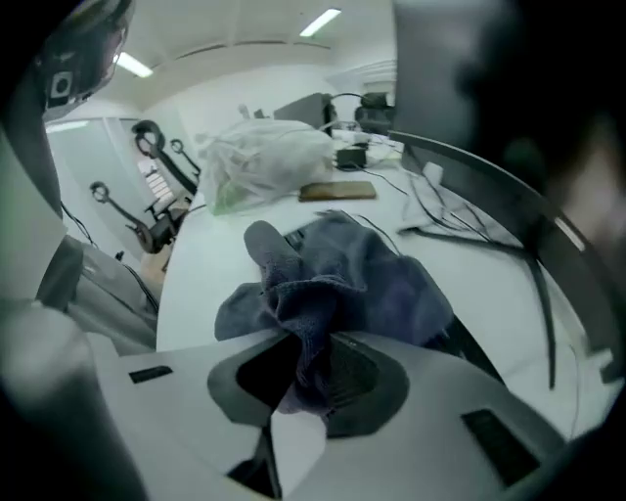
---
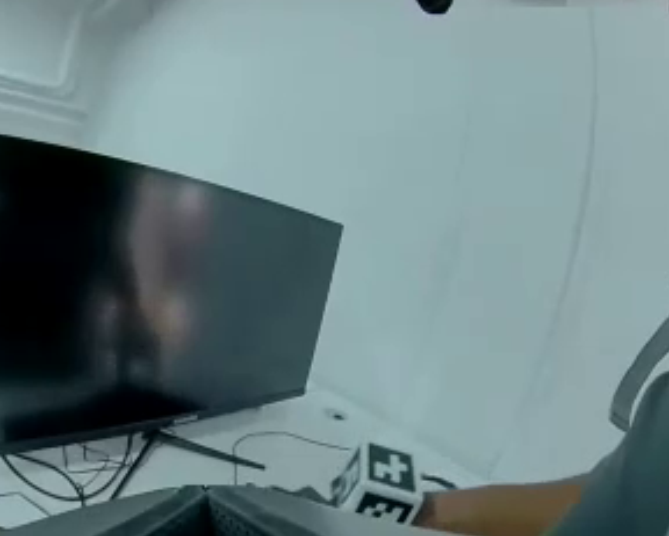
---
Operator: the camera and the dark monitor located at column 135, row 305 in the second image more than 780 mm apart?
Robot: no
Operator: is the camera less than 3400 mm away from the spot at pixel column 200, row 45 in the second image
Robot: yes
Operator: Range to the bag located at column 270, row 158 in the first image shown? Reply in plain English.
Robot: The bag located at column 270, row 158 in the first image shown is at a depth of 253 mm.
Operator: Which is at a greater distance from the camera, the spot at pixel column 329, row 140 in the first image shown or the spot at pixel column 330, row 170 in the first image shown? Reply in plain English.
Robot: Of the spot at pixel column 329, row 140 in the first image shown and the spot at pixel column 330, row 170 in the first image shown, the one farther from the camera is the spot at pixel column 330, row 170 in the first image shown.
